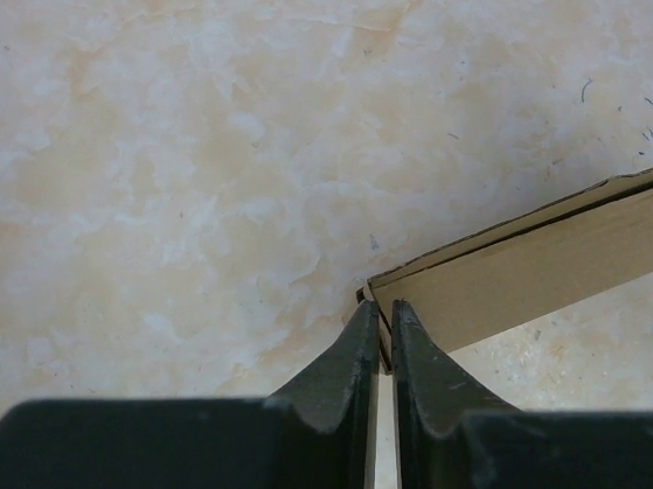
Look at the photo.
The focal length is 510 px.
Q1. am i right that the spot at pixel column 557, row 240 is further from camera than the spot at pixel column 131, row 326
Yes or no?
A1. No

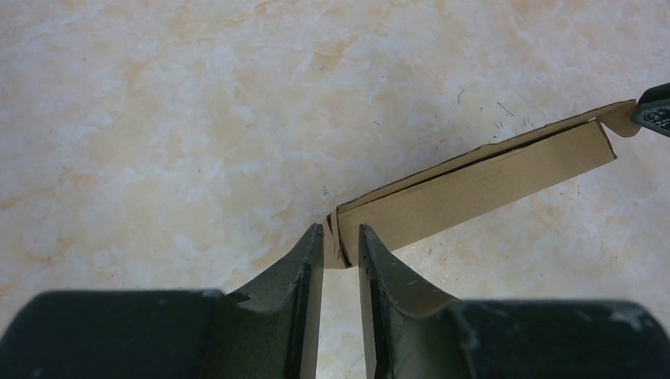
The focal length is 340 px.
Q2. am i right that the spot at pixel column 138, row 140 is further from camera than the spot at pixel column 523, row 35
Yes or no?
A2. No

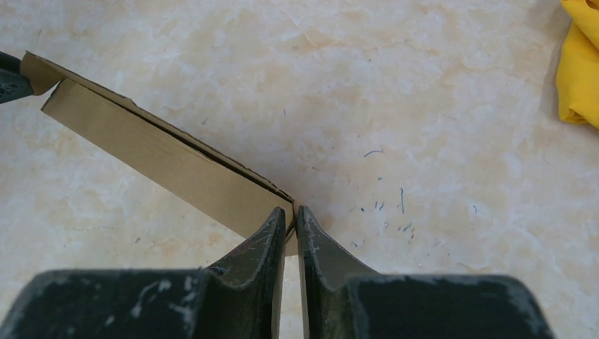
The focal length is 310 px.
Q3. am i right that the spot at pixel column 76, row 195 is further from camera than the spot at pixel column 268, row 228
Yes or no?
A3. Yes

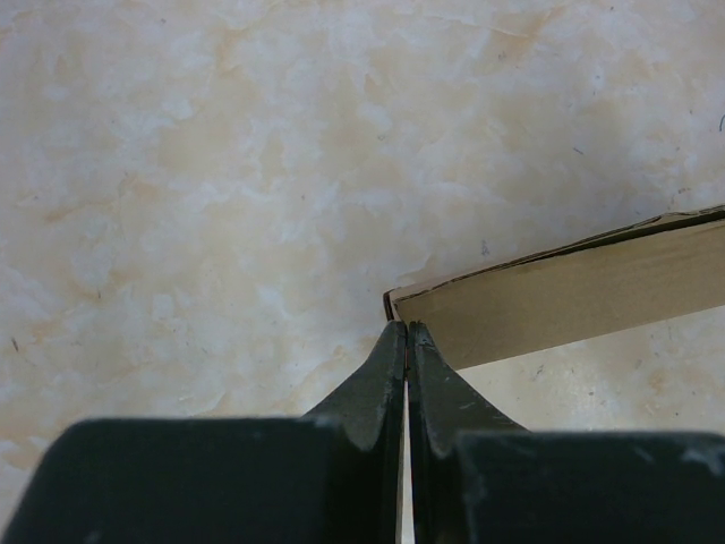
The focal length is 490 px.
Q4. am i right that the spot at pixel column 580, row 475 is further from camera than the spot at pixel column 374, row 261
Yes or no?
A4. No

